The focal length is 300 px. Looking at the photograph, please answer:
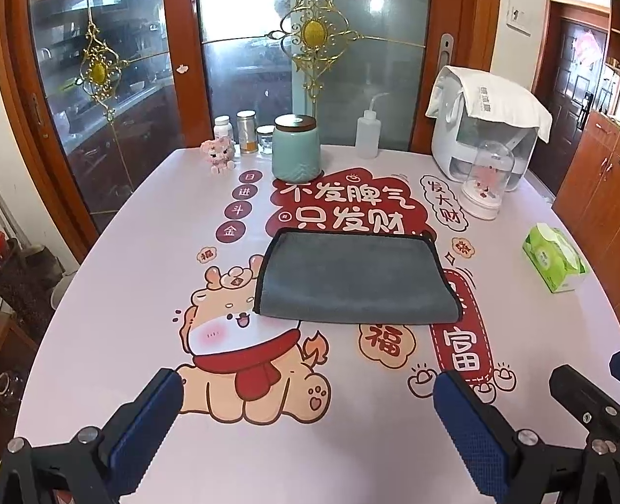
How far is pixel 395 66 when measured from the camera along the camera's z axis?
0.693 m

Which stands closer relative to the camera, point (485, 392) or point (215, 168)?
point (485, 392)

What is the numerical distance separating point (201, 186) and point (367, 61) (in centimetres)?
54.9

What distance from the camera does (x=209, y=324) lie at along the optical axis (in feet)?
1.303

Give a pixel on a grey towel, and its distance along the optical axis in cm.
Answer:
(353,278), 44.7 cm

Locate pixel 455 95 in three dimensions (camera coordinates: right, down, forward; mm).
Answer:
(330, -370, 567)

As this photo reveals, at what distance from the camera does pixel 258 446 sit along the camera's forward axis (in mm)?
280

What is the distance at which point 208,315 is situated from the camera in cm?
40.9

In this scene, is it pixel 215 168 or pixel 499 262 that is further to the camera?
pixel 215 168

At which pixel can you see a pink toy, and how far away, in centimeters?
(219, 154), 68.6 centimeters

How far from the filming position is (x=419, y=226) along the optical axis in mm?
566

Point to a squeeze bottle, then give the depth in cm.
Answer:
(368, 127), 71.6 cm

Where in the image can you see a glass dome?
(485,183)

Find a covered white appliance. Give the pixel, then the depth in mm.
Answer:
(485, 122), 591 mm

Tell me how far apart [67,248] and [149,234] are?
1.060 metres

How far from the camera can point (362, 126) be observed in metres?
0.720

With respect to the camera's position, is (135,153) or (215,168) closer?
(215,168)

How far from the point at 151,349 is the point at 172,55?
0.757m

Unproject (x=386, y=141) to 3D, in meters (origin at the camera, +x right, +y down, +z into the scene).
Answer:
(0.232, -0.344, 0.864)

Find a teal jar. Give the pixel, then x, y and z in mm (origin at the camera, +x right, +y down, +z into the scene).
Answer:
[296, 147], at (-28, -217, 601)

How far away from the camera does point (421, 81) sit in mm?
706

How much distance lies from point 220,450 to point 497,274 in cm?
52.8

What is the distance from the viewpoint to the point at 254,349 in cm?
37.1
